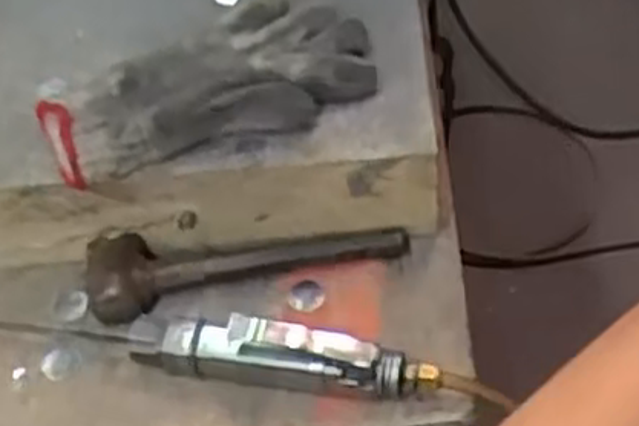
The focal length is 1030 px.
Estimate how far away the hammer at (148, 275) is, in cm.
62.0
